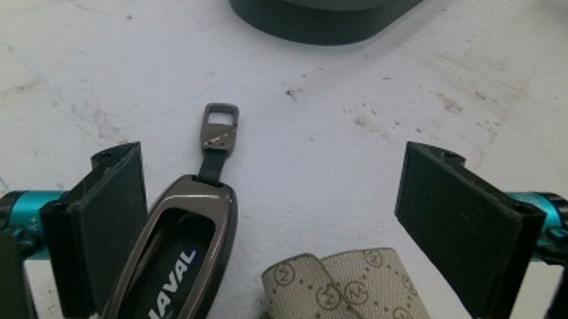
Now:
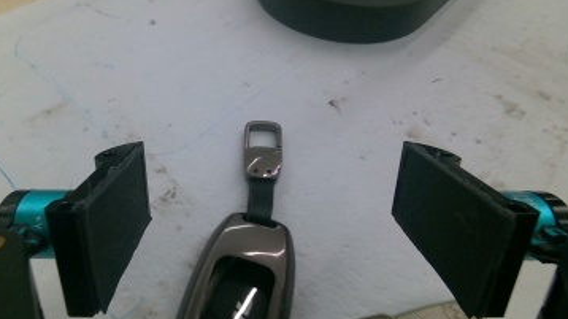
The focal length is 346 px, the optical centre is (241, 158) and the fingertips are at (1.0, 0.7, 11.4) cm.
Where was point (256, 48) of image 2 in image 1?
[223, 44]
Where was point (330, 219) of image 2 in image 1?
[277, 188]
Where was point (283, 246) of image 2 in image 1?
[226, 201]
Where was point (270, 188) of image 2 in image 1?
[222, 157]
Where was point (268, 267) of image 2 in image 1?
[211, 219]
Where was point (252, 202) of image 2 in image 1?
[204, 167]
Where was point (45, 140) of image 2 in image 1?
[15, 112]
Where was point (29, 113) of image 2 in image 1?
[2, 88]
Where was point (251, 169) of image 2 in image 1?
[206, 141]
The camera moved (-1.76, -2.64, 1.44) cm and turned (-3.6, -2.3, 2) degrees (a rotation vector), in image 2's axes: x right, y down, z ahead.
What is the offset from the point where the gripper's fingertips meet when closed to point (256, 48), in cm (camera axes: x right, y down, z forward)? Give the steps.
In image 1: (223, 44)
Lens distortion: small
Without the rotation = (223, 44) rotated by (3.6, 2.3, -2) degrees = (232, 20)
Shift in y = 20 − 48 = -28 px
Pixels from centre = 20 − 158 = -138 px
Depth = (focal length × move down − pixels from centre × move ahead) / shift = (346 × (-2.64) − (-138) × 1.44) / (-28) = (-913.44 − (-198.72)) / (-28) = -714.72 / (-28) = 25.5 cm
Right of the camera = (x − centre x) × depth / focal length = (256 − 241) × 25.5 / 346 = 1.1 cm
Down from the camera = (y − centre y) × depth / focal length = (48 − 158) × 25.5 / 346 = -8.1 cm
From the fingertips = (right, down, depth) − fingertips = (1.1, -8.1, 25.5) − (1.0, 0.7, 11.4) = (0.1, -8.8, 14.1) cm
Between the fingers? no
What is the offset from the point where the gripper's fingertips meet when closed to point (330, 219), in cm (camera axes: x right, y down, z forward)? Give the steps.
In image 1: (277, 188)
Lens distortion: small
Without the rotation = (277, 188) rotated by (3.6, 2.3, -2) degrees = (292, 165)
Shift in y = 165 − 219 = -54 px
Pixels from centre = 165 − 158 = 7 px
Depth = (focal length × move down − pixels from centre × move ahead) / shift = (346 × (-2.64) − 7 × 1.44) / (-54) = (-913.44 − 10.08) / (-54) = -923.52 / (-54) = 17.1 cm
Right of the camera = (x − centre x) × depth / focal length = (330 − 241) × 17.1 / 346 = 4.4 cm
Down from the camera = (y − centre y) × depth / focal length = (219 − 158) × 17.1 / 346 = 3.0 cm
From the fingertips = (right, down, depth) − fingertips = (4.4, 3.0, 17.1) − (1.0, 0.7, 11.4) = (3.4, 2.3, 5.7) cm
Between the fingers? no
